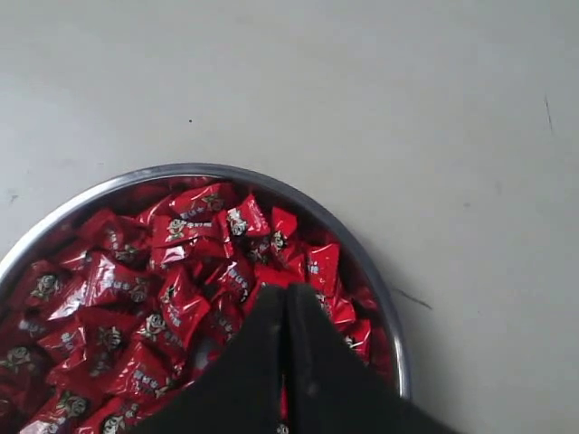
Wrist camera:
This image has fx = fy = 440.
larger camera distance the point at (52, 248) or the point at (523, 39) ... point at (523, 39)
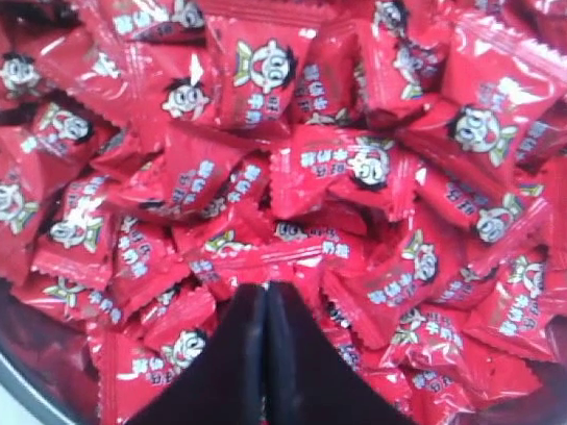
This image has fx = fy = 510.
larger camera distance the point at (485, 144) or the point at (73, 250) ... point at (73, 250)
